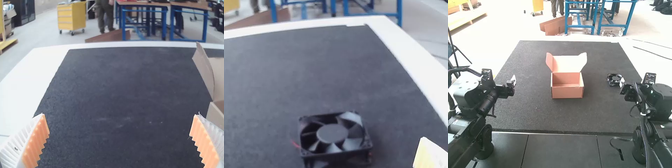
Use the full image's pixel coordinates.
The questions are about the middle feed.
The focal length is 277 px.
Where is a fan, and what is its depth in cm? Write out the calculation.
Pixel: (335, 140)
Endpoints: (300, 145), (368, 137)
Apparent size = √((368 - 300)² + (145 - 137)²) = 68 px
Physical size ≈ 9.2 cm
Distance = focal length · physical size / apparent size = 277 · 9.2 / 68 = 37.5 cm
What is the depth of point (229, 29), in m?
3.032
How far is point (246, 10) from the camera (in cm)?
544.6
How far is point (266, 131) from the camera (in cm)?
44.4
